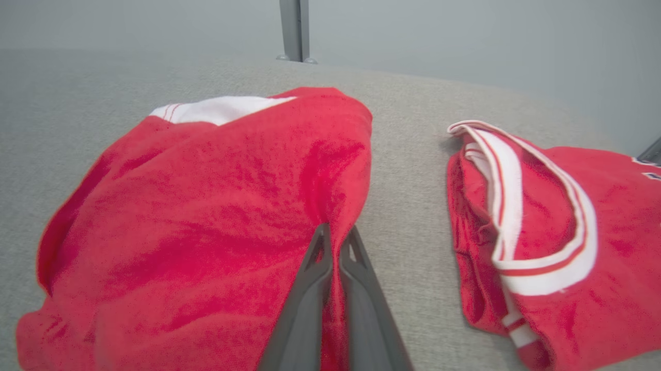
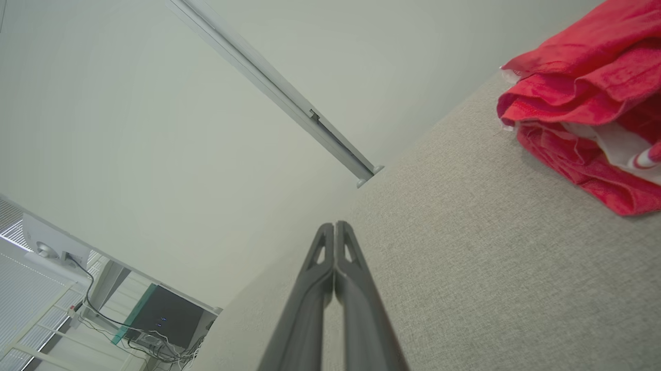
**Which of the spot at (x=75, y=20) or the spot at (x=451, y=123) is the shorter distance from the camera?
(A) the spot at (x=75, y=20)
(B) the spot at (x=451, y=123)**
B

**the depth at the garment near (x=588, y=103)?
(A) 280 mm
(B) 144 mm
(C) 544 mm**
B

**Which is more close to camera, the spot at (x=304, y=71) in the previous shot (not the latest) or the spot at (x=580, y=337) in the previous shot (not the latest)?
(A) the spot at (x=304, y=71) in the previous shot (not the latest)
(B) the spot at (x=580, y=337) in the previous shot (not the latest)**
B

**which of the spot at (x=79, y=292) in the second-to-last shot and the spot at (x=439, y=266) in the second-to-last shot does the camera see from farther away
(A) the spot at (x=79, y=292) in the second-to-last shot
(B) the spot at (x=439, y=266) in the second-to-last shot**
B

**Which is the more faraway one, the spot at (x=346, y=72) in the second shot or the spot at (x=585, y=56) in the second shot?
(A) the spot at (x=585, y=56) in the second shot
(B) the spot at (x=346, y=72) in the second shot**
B

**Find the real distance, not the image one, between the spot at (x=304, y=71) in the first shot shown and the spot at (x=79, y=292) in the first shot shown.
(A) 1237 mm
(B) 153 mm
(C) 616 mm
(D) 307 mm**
D

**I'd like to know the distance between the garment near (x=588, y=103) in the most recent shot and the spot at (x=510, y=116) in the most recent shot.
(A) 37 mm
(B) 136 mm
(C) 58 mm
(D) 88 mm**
C

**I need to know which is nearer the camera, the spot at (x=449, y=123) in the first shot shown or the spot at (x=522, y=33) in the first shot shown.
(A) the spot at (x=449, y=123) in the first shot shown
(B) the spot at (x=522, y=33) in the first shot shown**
A

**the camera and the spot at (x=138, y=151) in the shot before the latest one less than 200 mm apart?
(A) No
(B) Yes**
B

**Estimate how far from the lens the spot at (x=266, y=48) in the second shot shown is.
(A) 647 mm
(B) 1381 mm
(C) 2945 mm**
A

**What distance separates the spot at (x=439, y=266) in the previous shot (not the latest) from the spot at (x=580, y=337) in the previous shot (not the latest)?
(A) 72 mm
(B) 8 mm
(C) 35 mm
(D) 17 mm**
A

